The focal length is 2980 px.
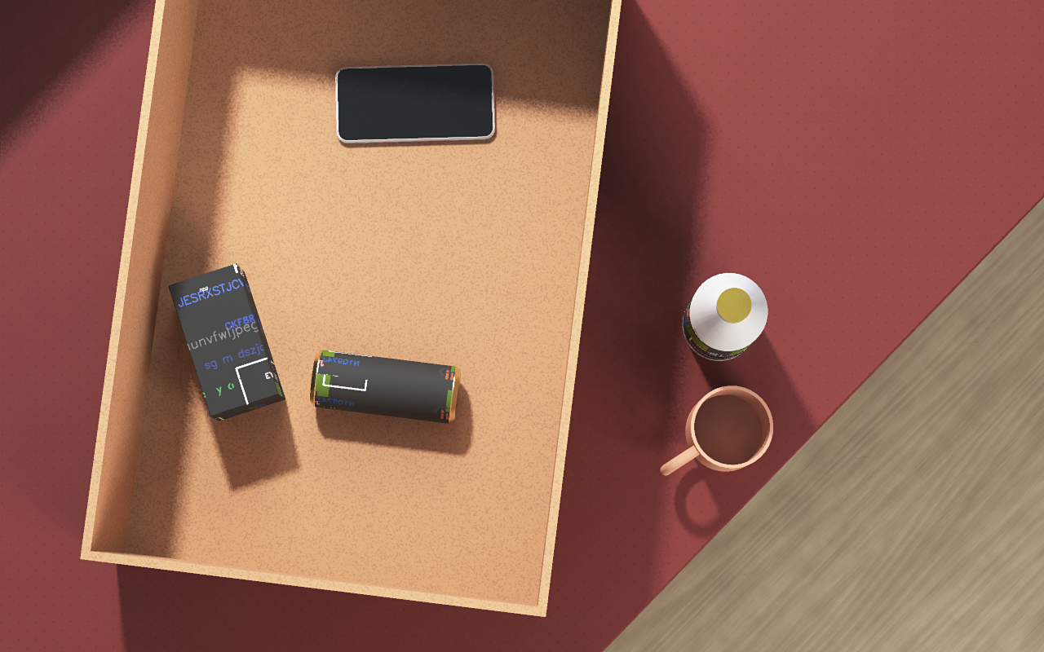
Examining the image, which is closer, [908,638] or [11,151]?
[11,151]

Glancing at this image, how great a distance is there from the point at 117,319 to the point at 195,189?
26.2cm

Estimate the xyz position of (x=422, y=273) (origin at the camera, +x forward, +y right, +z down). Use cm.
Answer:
(277.7, -9.3, -4.9)

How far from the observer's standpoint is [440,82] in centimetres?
278.4

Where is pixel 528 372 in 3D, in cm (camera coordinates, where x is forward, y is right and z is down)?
(277.0, 0.6, 4.3)

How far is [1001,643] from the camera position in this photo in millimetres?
3570

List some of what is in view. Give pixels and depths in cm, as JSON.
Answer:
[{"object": "box", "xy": [227, 342], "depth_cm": 269.0}, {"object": "bottle", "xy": [724, 316], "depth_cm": 256.6}]

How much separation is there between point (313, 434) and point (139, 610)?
22.9 centimetres

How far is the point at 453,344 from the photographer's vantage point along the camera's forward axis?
2.772 metres

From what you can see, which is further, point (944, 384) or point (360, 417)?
point (944, 384)

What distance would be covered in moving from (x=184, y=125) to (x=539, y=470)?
46.3cm

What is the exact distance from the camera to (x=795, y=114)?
9.159ft

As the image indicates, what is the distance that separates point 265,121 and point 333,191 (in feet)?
0.303

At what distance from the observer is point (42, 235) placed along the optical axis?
278.4 centimetres

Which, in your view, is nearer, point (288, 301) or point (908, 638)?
point (288, 301)

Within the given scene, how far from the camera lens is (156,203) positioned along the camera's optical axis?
2.680 m

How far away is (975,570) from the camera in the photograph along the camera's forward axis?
357.7 cm

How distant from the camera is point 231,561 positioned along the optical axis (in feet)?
9.041
